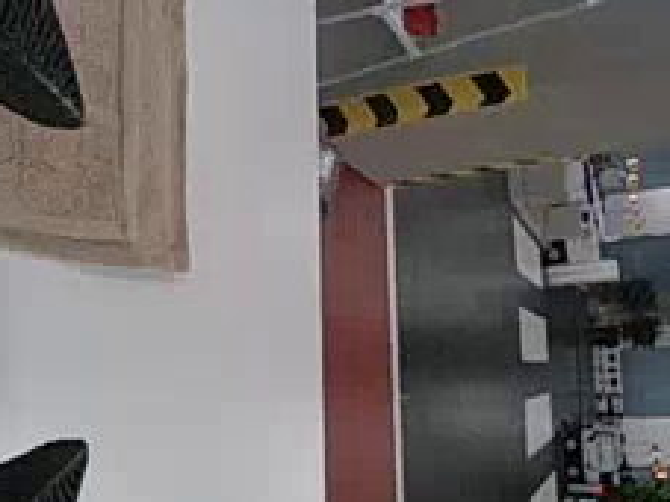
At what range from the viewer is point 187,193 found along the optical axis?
0.384 m

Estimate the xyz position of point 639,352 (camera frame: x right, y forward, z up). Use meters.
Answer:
(5.903, 12.304, -1.988)

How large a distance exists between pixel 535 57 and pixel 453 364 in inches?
90.35

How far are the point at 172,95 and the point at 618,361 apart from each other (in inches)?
526.68

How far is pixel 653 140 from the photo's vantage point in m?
2.527

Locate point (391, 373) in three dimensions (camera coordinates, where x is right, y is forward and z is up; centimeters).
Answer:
(25.9, 295.0, -57.0)

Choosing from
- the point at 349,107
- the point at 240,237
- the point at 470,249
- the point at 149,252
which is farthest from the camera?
the point at 470,249

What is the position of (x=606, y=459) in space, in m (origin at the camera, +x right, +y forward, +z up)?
(3.630, 8.404, -2.790)

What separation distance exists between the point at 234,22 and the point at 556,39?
1799 mm

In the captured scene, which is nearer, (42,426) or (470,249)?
(42,426)

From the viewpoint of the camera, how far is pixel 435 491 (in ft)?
11.011

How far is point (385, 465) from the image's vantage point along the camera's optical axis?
278.0cm

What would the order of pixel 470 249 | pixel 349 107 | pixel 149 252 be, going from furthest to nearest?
1. pixel 470 249
2. pixel 349 107
3. pixel 149 252

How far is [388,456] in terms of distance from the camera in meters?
2.816

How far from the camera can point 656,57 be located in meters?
1.884

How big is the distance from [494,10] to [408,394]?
1.812 metres

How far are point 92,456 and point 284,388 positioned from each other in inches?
7.21

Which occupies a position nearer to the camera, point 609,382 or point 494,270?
point 494,270

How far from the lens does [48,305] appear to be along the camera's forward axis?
11.18 inches

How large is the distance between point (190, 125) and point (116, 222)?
3.96 inches

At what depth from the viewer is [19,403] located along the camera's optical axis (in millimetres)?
265

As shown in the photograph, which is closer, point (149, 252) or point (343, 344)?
point (149, 252)

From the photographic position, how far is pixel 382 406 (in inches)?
110.54
